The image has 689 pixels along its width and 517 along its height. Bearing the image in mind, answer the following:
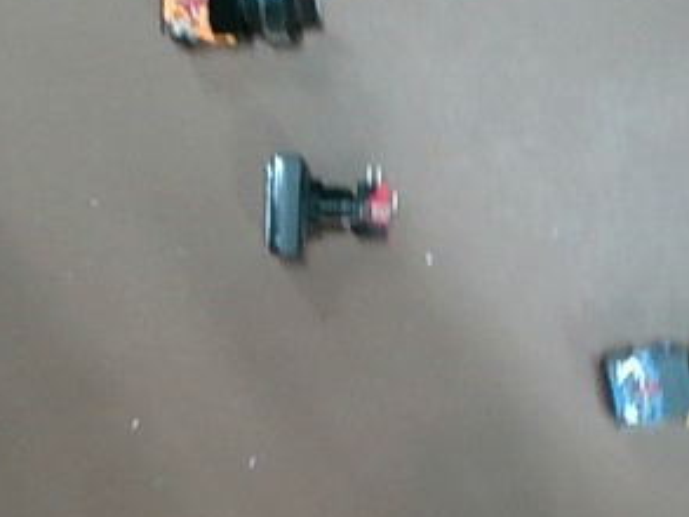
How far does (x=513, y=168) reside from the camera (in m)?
0.47

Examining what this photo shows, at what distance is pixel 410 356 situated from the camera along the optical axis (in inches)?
18.74

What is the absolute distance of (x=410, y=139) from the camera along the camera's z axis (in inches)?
18.59

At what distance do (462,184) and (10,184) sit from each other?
244 mm

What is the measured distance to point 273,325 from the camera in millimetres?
486

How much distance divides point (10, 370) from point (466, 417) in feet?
0.82

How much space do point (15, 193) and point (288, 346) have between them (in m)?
0.17

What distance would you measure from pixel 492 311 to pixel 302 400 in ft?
0.37

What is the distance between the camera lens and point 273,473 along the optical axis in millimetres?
489

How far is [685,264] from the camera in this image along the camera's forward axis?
455mm

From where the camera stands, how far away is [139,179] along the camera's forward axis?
493mm

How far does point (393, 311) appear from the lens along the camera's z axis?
1.563ft

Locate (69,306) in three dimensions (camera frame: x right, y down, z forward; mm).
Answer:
(-149, 26, 502)

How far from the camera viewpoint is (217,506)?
494 millimetres

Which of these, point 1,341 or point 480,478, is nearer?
point 480,478

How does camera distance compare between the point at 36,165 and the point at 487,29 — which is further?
the point at 36,165

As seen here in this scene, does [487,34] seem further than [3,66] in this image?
No

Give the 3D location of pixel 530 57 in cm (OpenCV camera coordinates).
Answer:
(9.5, -10.2, 46.2)

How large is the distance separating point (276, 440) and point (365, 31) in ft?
0.72

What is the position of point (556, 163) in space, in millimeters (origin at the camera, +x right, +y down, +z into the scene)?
(109, -49, 462)

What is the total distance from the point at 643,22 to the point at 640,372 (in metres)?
0.18
